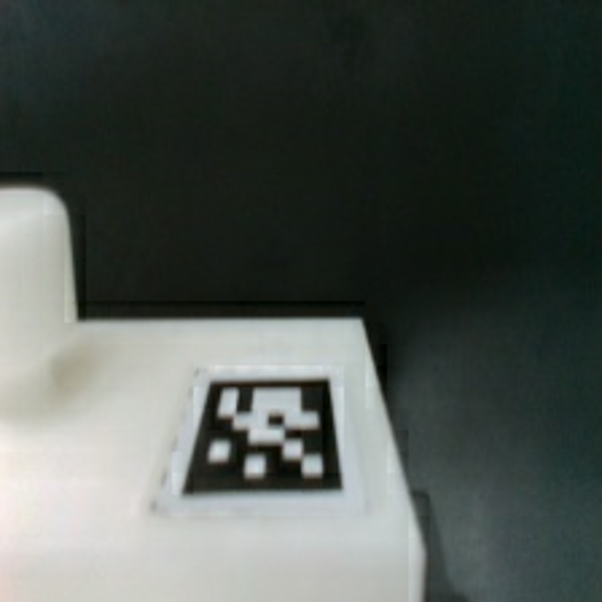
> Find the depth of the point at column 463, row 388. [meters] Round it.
0.10 meters
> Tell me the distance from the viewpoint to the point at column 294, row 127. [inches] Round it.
3 inches
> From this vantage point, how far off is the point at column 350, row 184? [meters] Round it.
0.09 meters
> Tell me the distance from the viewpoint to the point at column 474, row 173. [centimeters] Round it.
9 centimeters
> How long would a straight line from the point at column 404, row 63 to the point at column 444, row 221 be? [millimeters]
21 millimeters
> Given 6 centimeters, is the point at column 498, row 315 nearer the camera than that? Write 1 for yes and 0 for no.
0
